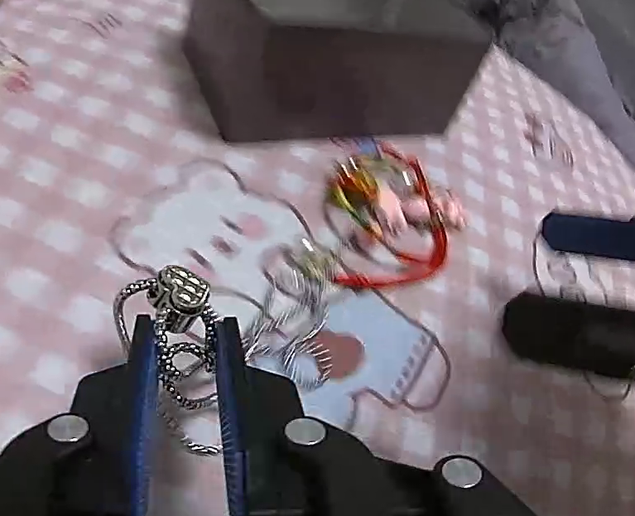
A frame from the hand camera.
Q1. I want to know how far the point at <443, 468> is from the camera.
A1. 0.07m

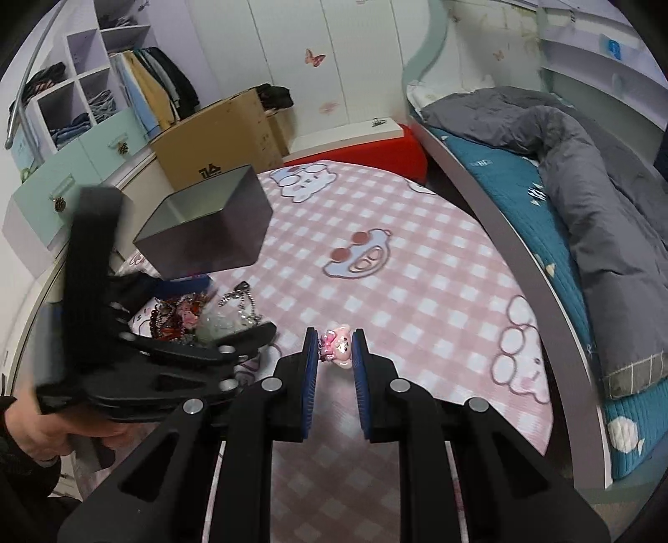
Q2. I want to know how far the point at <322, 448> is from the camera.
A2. 0.12m

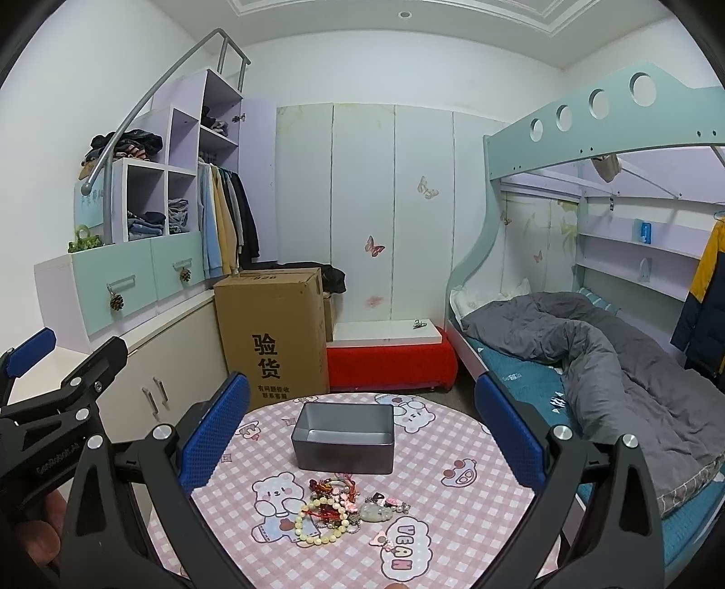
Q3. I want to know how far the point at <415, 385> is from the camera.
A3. 1.60m

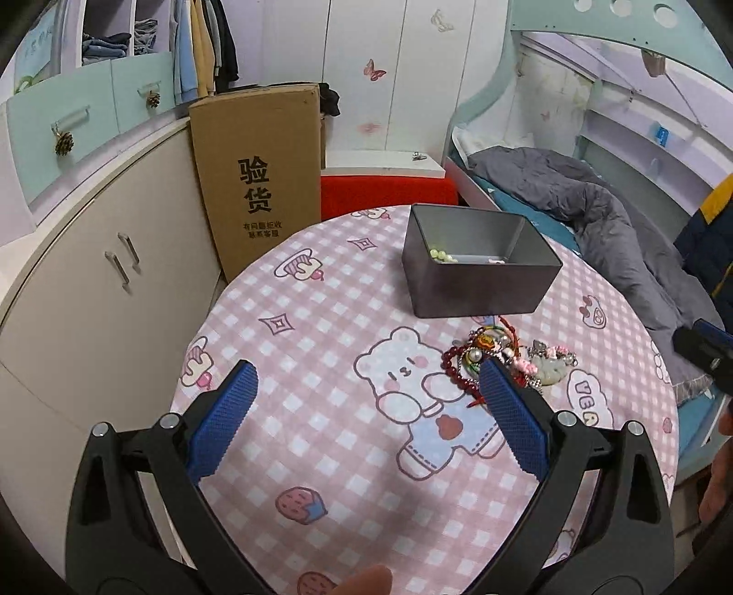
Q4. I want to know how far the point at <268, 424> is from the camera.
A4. 0.17m

